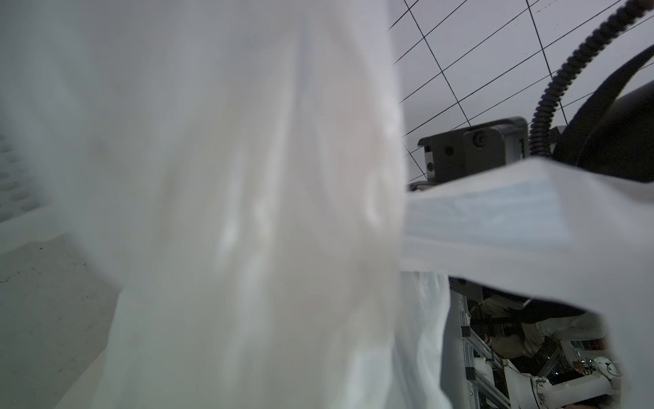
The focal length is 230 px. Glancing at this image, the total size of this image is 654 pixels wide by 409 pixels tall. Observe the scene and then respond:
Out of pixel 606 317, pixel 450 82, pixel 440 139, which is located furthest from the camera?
pixel 450 82

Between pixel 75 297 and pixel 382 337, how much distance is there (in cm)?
26.0

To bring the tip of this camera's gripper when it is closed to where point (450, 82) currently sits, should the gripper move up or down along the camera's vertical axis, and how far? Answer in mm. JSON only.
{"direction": "up", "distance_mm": 318}

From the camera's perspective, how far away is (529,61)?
47.0 cm

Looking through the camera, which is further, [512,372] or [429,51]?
[512,372]

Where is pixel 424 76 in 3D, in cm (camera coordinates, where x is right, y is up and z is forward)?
(20.2, 28.3, 54.0)

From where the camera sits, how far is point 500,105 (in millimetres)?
538

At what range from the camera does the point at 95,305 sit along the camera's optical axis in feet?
0.653

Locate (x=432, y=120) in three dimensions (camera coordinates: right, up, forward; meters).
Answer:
(0.246, 0.208, 0.603)

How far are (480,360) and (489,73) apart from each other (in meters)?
0.751

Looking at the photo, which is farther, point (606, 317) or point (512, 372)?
point (512, 372)

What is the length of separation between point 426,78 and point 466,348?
715 millimetres

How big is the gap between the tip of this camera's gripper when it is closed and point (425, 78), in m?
0.593

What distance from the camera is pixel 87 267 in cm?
20.3

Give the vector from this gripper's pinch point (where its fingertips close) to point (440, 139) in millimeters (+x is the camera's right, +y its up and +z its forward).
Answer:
(60, 87, 41)

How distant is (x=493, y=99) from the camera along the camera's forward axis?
53.1 cm

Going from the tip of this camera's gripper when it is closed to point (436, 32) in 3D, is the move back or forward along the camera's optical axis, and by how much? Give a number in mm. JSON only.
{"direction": "forward", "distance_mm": 387}

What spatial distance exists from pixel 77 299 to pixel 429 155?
0.970ft

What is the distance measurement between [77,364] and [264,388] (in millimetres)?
184

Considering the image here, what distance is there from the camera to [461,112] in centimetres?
57.1

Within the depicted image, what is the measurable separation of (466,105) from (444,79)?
83 mm

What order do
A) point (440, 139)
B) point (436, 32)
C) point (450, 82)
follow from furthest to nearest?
point (450, 82) > point (436, 32) > point (440, 139)

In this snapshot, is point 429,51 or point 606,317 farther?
point 429,51

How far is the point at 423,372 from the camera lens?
10.6cm

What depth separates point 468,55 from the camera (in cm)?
49.1

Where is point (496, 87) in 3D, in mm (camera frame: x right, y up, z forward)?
(354, 249, 515)

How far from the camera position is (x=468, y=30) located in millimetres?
465
